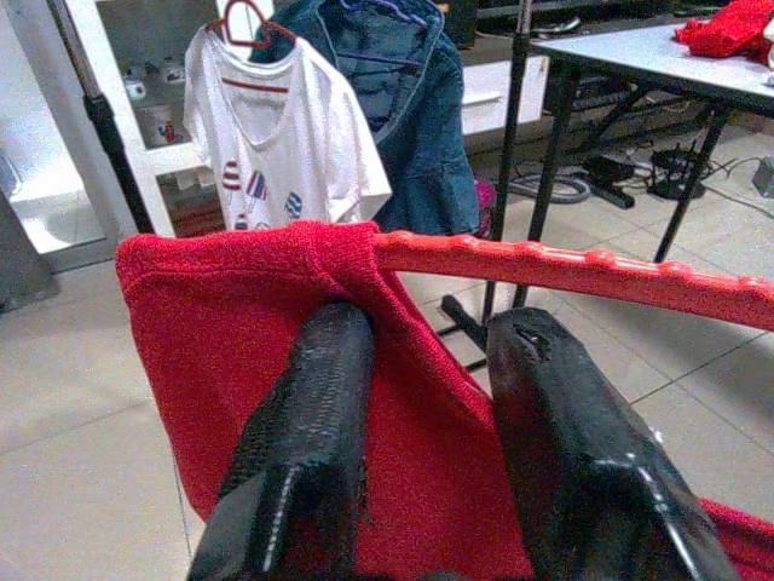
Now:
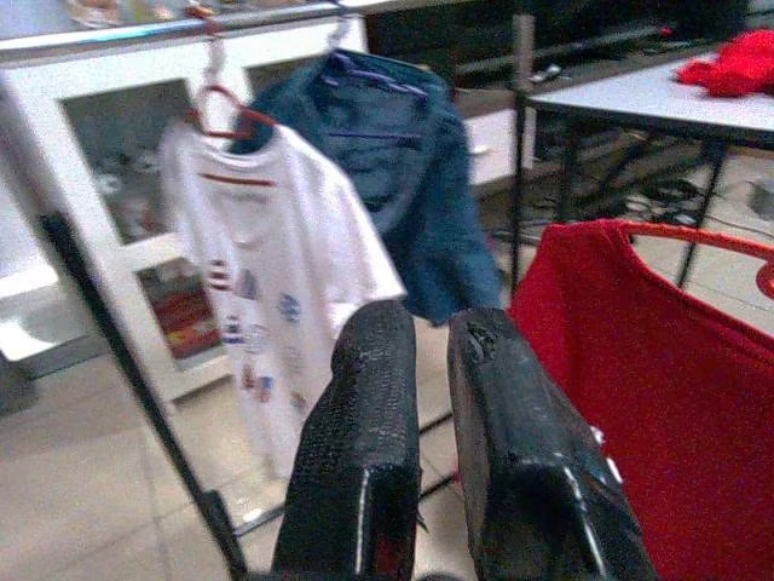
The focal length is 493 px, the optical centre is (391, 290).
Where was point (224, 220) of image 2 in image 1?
[240, 124]
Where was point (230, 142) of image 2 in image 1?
[250, 50]
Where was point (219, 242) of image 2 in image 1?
[234, 145]
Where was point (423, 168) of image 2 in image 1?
[420, 93]
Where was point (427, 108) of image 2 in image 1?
[427, 37]
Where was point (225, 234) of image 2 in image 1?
[240, 137]
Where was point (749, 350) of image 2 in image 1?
moved
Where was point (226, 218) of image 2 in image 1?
[242, 122]
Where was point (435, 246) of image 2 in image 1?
[425, 166]
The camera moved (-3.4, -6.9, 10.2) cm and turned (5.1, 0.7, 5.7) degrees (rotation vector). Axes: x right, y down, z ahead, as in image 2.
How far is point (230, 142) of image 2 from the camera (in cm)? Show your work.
Same point in image 1: (250, 50)
Lens distortion: small
With the camera's turn undone = (250, 50) rotated by (-5.1, -0.7, -5.7) degrees = (228, 116)
Shift in y = 116 - 142 = -26 px
Pixels from centre = 116 - 290 = -174 px
Depth = (focal length * move down - pixels from centre * move ahead) / shift = (493 * (-6.9) - (-174) * 10.2) / (-26) = (-3401.7 - (-1774.8)) / (-26) = -1626.9 / (-26) = 62.6 cm
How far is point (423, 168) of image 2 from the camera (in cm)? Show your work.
Same point in image 1: (420, 93)
Lens distortion: small
With the camera's turn undone = (420, 93) rotated by (-5.1, -0.7, -5.7) degrees = (396, 141)
Shift in x = 396 - 423 = -27 px
Pixels from centre = 396 - 391 = 5 px
Depth = (focal length * move right - pixels from centre * move ahead) / shift = (493 * (-3.4) - 5 * 10.2) / (-27) = (-1676.2 - 51) / (-27) = -1727.2 / (-27) = 64.0 cm
